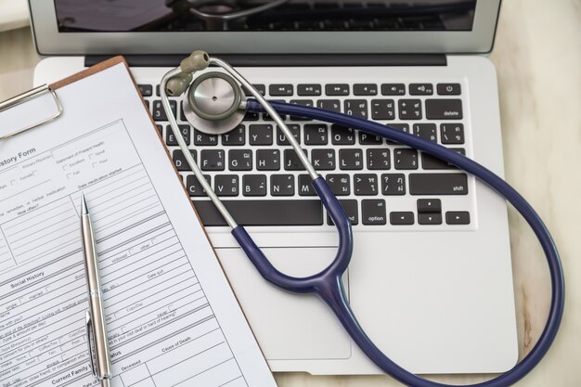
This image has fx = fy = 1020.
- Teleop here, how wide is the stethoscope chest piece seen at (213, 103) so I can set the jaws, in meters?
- 0.043 meters.
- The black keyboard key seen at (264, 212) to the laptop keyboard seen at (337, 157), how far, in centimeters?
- 6.5 centimeters.
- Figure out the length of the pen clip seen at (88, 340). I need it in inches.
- 1.6 inches.
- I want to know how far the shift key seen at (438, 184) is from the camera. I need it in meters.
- 0.700 meters.
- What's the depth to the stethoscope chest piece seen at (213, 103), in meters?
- 0.710 meters.
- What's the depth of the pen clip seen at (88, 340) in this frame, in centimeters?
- 65.3 centimeters.
